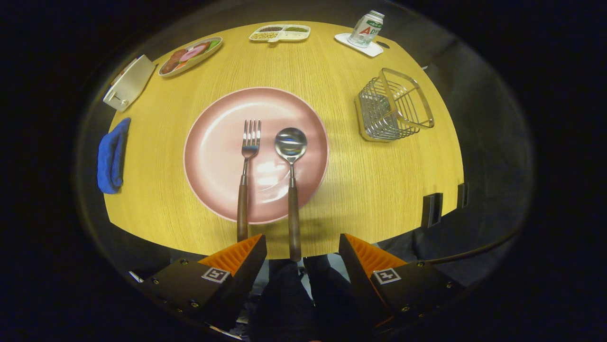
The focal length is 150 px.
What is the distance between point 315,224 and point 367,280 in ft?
0.484

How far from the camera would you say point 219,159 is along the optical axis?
189 millimetres

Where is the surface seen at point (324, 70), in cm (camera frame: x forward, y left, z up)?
(23.7, -3.4, 24.1)

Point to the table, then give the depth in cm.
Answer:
[370,190], 22.8 cm

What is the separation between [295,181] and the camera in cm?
19.6

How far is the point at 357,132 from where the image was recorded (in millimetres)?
234

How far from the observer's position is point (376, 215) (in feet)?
0.740

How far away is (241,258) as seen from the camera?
91 mm

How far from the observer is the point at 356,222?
8.63 inches

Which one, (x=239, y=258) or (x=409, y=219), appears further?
(x=409, y=219)

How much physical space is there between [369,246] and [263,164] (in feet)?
0.552

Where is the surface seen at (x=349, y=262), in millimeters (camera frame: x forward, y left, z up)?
(102, -34, -83)

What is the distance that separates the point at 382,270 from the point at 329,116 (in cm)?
23.9

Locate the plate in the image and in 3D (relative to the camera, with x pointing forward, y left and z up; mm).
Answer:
(214, 142), at (188, 137, 54)

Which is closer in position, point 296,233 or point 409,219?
point 296,233

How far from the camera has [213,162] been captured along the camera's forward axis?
0.614 feet

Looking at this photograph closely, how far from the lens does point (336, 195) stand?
219mm

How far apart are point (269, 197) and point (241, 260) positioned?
0.115m

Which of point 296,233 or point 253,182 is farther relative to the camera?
point 253,182

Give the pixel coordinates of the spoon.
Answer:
(290, 142)
